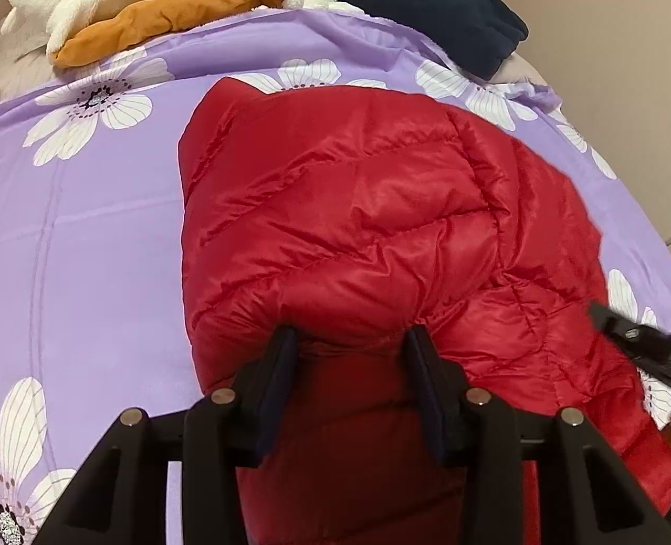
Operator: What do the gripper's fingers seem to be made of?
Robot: They look like black plastic with metal screws or pins at the joints.
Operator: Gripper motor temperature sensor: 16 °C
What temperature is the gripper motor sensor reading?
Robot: 16 °C
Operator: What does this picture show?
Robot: A red quilted puffer garment lies on a purple flowered bedspread, with black gripper fingers in front of it.
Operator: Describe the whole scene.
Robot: A shiny red padded garment is spread out on a purple sheet printed with white flowers. Soft items in white, orange-brown and dark navy sit along the far edge, near a plain beige wall. Black gripper parts reach in from the bottom and the right side.
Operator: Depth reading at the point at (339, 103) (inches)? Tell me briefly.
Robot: The camera depth at the point at (339, 103) is 5.1 inches.
